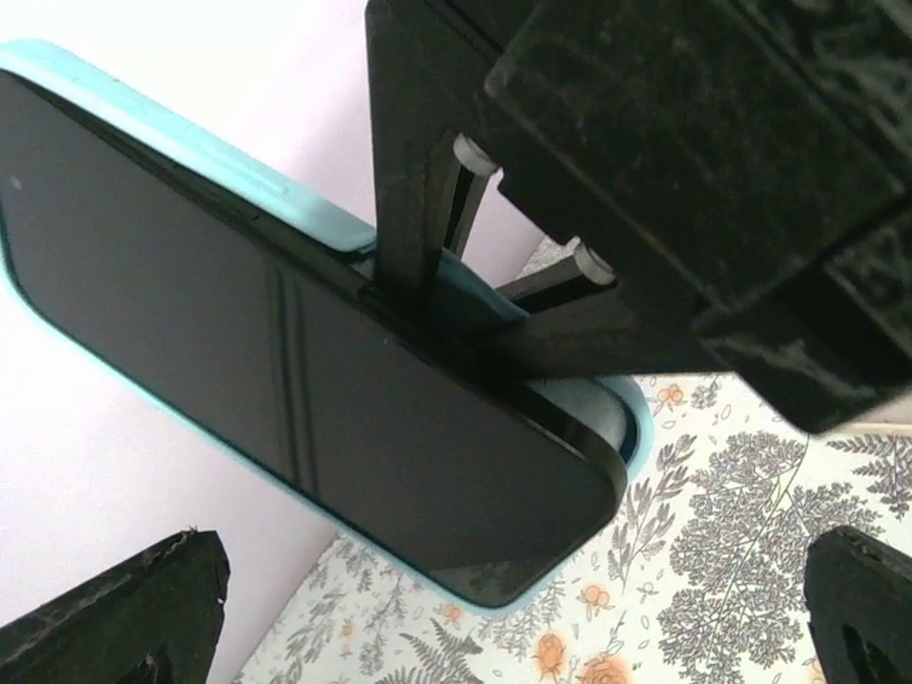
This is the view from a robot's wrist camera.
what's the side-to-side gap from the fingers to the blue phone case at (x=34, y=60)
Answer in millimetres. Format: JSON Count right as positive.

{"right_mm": -87}

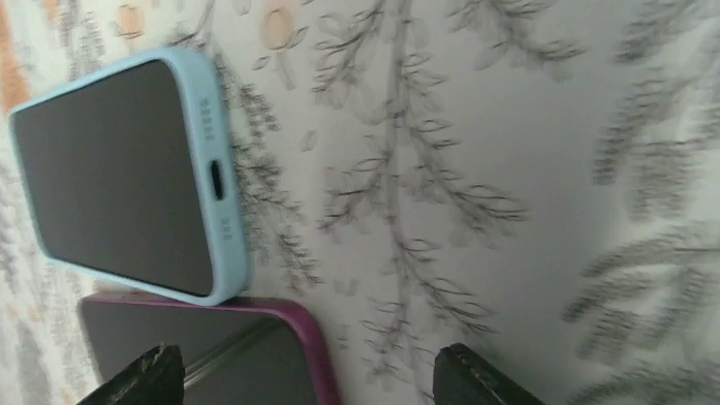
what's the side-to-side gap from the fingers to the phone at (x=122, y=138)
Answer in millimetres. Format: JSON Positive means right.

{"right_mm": -60}

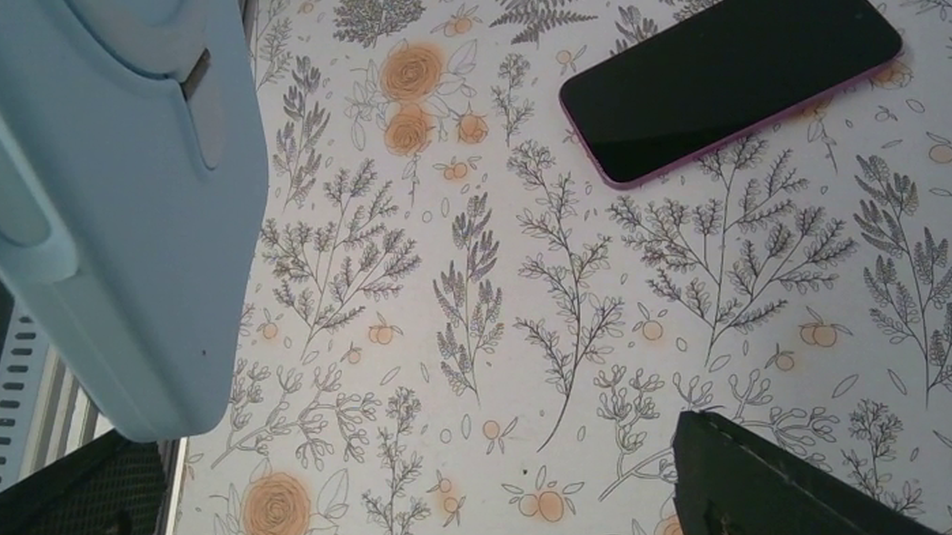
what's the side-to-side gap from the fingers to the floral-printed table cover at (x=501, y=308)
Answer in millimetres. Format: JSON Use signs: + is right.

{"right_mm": 40}

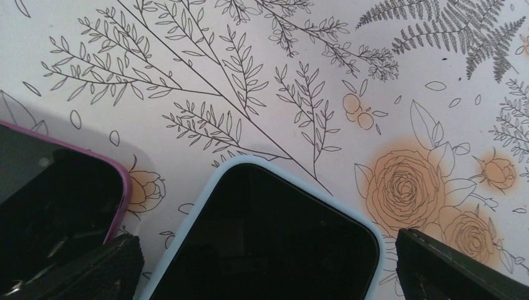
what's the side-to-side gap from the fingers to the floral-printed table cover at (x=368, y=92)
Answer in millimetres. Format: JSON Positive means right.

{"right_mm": 46}

